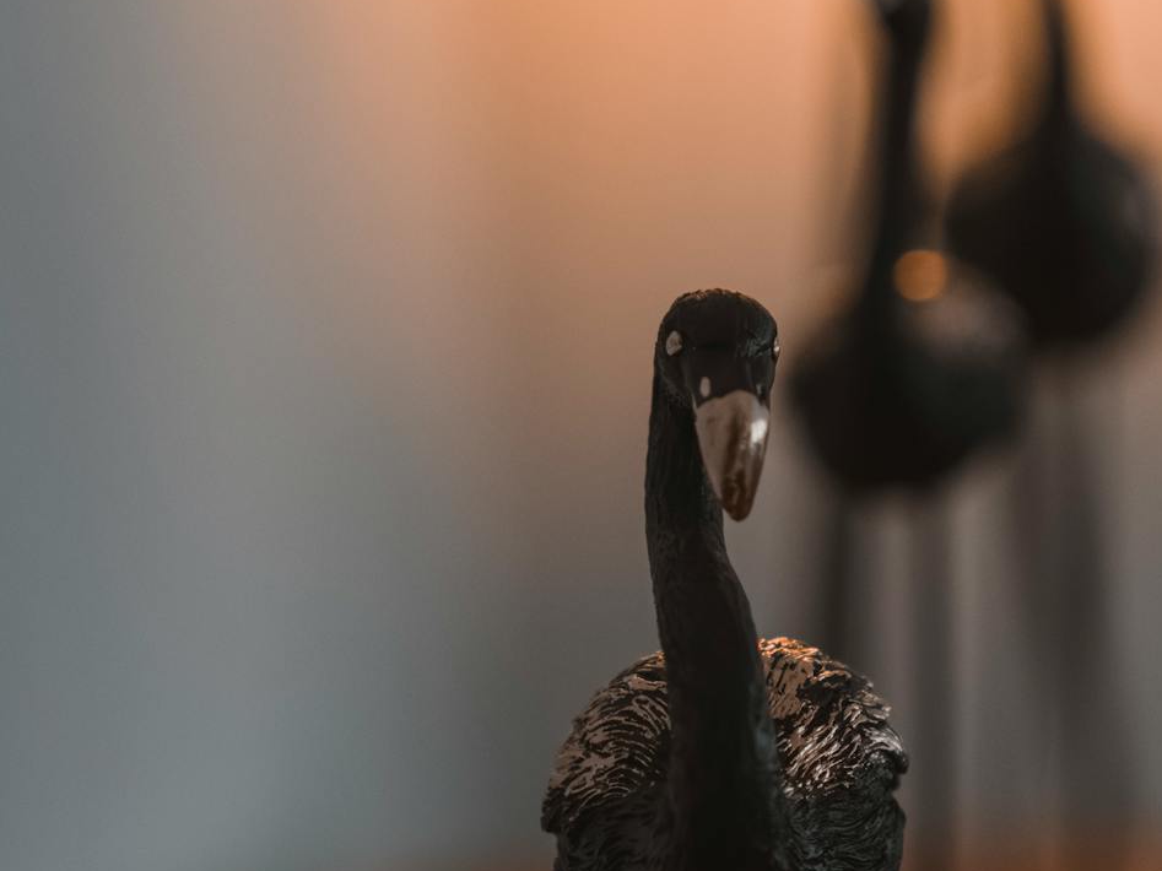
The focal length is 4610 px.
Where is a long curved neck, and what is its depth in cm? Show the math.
Position in the image: (706, 642)
Opposite edges: (657, 380), (740, 834)
Size in the image = sqrt((740 - 657)^2 + (834 - 380)^2) = 462 px
Real size ≈ 7.4 cm
Depth = focal length * real size / size in the image = 4610 * 7.4 / 462 = 73.8 cm
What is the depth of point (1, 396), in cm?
136.7
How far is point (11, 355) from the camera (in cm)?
137.6
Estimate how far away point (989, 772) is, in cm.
211.7
